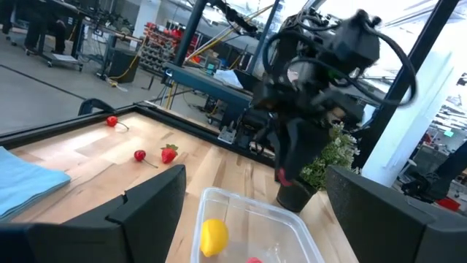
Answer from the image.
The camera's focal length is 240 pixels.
[request] relative position of the lemon located at (214, 232) wrt fingertips in gripper coords
A) 3.9 centimeters left; 17.9 centimeters down; 15.7 centimeters forward
B) 3.9 centimeters left; 17.9 centimeters up; 15.7 centimeters forward
C) 3.9 centimeters right; 17.9 centimeters up; 15.7 centimeters forward
D) 3.9 centimeters right; 17.9 centimeters down; 15.7 centimeters forward
[reply] A
[request] What's the forward offset of the red fruit located at (140, 153) from the fingertips along the tool axis?
A) 17.3 centimeters
B) 35.3 centimeters
[reply] B
[request] The red fruit located at (140, 153), left of the hand or right of it?
A) left
B) right
[reply] A
